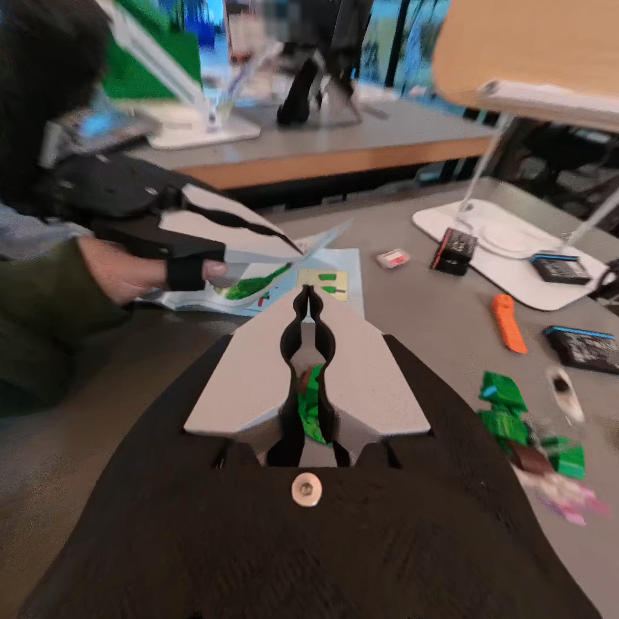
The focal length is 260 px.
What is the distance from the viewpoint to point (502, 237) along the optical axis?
1.191 feet

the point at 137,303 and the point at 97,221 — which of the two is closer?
the point at 97,221

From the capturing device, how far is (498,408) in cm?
17.1

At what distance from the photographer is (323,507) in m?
0.048

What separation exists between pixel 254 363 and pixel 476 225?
0.427 metres

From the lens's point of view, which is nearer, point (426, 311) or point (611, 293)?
point (426, 311)

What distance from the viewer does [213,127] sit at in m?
0.410

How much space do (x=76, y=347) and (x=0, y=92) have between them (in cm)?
18.6

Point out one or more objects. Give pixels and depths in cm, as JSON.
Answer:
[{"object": "open booklet", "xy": [335, 268], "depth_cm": 32.2}]

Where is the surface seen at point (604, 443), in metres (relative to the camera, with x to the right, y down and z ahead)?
(0.228, 0.104, 0.200)

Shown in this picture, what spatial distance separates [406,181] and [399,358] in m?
0.516

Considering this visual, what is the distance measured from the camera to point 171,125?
416mm

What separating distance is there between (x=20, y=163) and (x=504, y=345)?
385 mm

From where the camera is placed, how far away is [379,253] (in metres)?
0.348

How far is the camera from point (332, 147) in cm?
39.2

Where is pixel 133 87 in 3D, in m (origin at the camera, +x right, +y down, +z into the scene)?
(-0.354, -0.448, 0.524)

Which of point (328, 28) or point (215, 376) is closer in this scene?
point (215, 376)

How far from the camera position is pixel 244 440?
0.212ft
